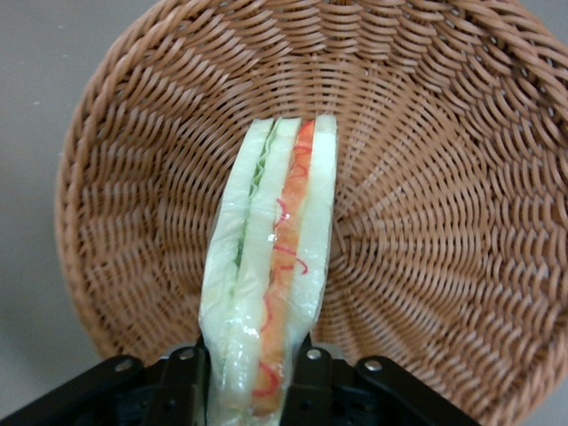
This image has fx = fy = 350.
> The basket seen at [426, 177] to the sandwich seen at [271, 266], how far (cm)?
12.4
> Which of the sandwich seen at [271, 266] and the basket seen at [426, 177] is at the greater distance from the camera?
basket
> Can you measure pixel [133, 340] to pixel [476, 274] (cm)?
22.1
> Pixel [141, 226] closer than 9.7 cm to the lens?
No.
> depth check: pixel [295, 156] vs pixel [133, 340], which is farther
pixel [133, 340]
